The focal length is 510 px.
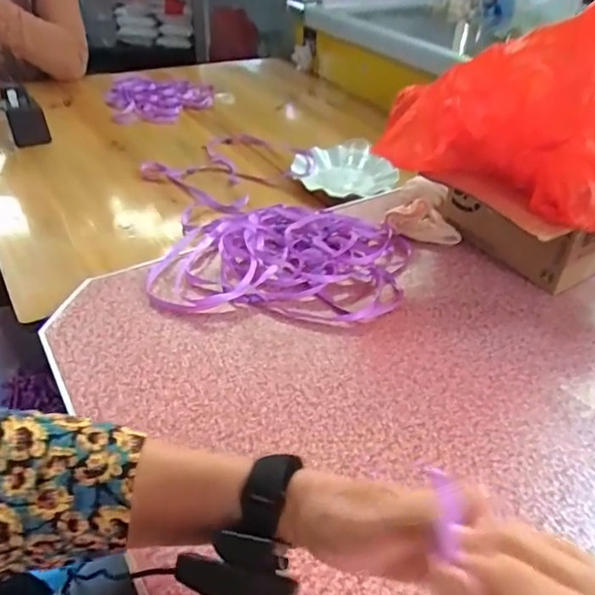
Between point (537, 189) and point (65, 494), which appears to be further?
point (537, 189)

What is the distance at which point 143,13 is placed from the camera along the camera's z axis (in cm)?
215.4

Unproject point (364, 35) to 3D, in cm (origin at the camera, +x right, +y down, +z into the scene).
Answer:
(17.4, -67.1, 131.9)

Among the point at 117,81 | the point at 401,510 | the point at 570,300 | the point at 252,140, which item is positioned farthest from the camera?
the point at 117,81

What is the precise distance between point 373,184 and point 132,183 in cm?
41.3

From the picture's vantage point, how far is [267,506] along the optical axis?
0.30 metres

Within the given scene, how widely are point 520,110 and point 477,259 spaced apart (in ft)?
0.65

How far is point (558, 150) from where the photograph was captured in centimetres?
50.8

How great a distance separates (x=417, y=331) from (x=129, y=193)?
586 millimetres

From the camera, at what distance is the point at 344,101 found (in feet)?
4.19

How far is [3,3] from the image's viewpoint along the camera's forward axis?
1075 mm

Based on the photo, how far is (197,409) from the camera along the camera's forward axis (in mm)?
478

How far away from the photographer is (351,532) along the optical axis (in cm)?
26.7

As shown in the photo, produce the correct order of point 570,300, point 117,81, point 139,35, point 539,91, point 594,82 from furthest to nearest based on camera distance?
point 139,35 → point 117,81 → point 570,300 → point 539,91 → point 594,82

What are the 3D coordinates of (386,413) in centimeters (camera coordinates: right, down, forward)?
(8.4, 10.9, 47.7)

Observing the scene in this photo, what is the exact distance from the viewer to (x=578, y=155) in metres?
0.51

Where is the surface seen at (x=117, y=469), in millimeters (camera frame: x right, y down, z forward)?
(-110, 105, 318)

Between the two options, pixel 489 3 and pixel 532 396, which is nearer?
pixel 532 396

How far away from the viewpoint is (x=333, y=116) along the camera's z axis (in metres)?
1.27

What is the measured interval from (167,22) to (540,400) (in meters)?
2.17

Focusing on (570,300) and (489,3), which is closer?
(570,300)

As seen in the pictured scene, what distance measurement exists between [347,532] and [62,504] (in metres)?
0.17

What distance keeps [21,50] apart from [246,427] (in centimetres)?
115.2
